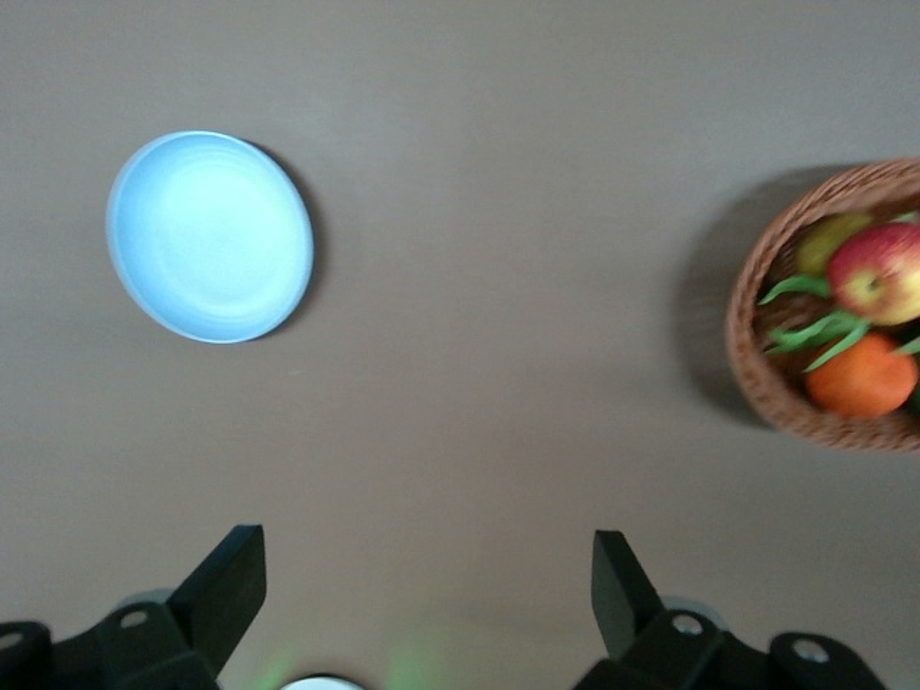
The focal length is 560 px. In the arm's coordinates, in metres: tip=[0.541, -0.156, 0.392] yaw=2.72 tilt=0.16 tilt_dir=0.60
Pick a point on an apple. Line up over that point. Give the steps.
Apple: at (873, 269)
Going straight down, the gripper lands at: (486, 325)
Error right in the image ~ 0.277 m
Error up in the image ~ 0.062 m
Image right, in the arm's axes = (cos(yaw), sin(yaw)) = (cos(2.72), sin(2.72)) = (-0.912, 0.409)
Image up, in the arm's axes = (-sin(yaw), cos(yaw)) = (-0.409, -0.912)
Move = error right * image right + error up * image up = 0.277 * (-0.912, 0.409) + 0.062 * (-0.409, -0.912) = (-0.278, 0.057) m
New position = tip + move = (0.541, -0.156) + (-0.278, 0.057) = (0.263, -0.099) m
Length of the move = sqrt((-0.278)**2 + 0.057**2) = 0.284 m
Already lined up (within 0.02 m)? 0.284 >= 0.02, so no
